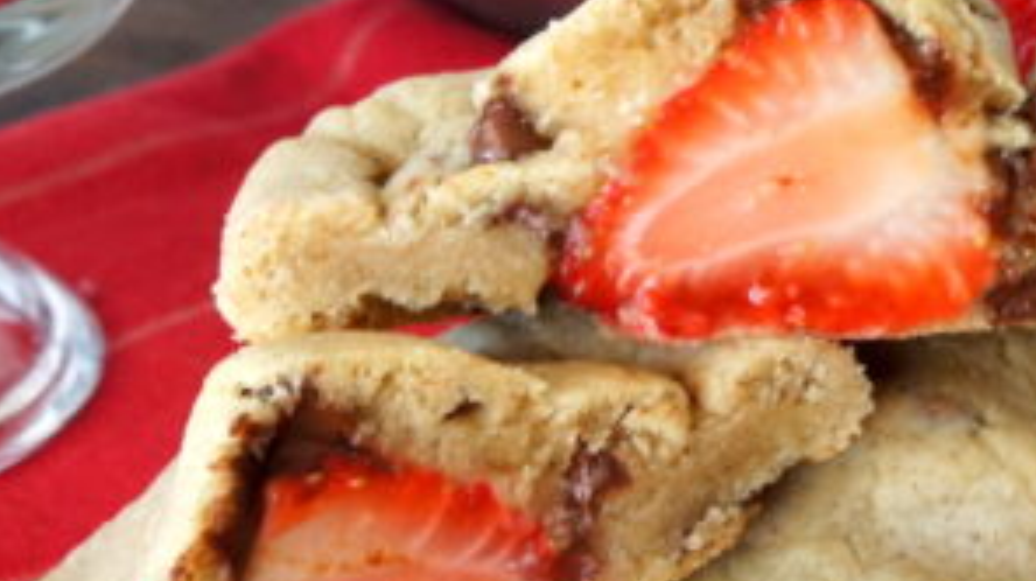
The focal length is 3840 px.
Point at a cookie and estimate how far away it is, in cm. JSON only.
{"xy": [743, 162], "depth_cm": 31.5}
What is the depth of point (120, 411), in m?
0.414
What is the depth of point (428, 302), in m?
0.321
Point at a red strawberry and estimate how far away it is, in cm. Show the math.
Location: (789, 194)
Edge pixels: (561, 264), (978, 148)
Size in pixels = sqrt((978 - 561)^2 + (264 - 148)^2) = 433 px
Real size ≈ 3.5 cm
Distance = focal length * real size / size in pixels = 3840 * 3.5 / 433 = 31.0 cm
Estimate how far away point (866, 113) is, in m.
0.313
